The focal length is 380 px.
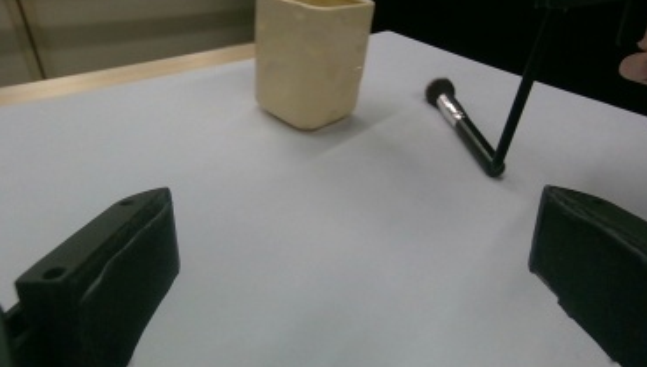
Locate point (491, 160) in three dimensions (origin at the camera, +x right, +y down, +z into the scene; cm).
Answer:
(14.0, -1.9, 31.9)

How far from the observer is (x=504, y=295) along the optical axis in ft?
0.726

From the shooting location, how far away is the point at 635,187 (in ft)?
1.113

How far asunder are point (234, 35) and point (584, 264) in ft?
5.818

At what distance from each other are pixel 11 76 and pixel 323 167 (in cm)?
134.9

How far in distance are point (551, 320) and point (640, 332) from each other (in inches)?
6.59

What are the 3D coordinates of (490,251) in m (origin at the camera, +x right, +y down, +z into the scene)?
(0.108, 0.044, 0.249)

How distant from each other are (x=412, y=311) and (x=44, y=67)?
1476mm

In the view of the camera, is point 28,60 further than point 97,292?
Yes

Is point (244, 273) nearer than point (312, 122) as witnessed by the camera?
Yes

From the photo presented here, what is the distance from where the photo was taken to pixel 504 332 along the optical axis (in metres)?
0.201

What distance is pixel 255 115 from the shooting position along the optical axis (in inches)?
13.98

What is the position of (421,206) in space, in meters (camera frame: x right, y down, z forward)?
(0.071, 0.016, 0.278)

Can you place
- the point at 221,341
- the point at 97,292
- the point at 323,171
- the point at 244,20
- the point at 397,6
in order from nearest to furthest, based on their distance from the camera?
the point at 97,292 < the point at 221,341 < the point at 323,171 < the point at 397,6 < the point at 244,20

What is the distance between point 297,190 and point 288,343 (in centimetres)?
11.6

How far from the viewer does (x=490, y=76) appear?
0.523m

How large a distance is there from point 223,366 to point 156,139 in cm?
19.9

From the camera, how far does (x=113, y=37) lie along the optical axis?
131.8cm

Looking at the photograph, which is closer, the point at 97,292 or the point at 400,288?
the point at 97,292

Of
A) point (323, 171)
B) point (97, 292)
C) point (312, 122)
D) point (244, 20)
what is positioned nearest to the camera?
point (97, 292)

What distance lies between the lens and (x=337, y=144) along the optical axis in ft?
1.083

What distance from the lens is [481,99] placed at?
455mm

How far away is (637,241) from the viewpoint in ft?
0.226
